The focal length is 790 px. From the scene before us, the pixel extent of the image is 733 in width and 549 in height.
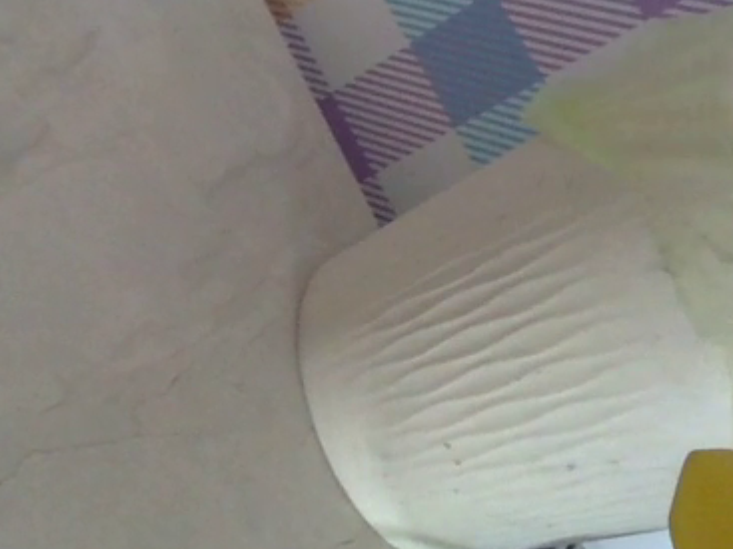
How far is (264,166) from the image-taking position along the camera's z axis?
1.830ft

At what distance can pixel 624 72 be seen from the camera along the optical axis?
0.422 m

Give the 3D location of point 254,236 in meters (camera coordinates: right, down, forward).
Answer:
(-0.074, -0.025, 0.513)

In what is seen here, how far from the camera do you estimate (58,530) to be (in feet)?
1.036

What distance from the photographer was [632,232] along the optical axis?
0.380 m

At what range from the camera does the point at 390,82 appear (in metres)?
0.718

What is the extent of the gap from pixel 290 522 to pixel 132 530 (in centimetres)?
10.9

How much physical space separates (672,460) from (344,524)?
0.183 metres

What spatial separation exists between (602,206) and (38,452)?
0.281 meters

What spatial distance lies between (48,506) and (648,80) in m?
0.343

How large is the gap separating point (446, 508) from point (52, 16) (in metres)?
0.362

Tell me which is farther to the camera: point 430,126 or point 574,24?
point 430,126

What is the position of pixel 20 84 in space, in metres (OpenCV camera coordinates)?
(-0.182, -0.100, 0.389)

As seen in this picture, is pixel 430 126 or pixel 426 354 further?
pixel 430 126

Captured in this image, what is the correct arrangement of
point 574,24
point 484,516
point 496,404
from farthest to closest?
1. point 574,24
2. point 484,516
3. point 496,404

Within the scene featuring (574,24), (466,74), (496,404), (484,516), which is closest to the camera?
(496,404)

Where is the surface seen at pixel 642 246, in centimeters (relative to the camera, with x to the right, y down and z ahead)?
(12.5, -1.4, 37.7)

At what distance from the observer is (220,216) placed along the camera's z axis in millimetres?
492

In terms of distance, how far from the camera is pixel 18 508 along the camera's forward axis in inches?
11.99

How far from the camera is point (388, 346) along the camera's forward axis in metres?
0.457

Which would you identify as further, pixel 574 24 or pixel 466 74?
pixel 466 74

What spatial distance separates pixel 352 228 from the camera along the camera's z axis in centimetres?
63.3

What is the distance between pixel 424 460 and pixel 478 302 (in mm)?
95
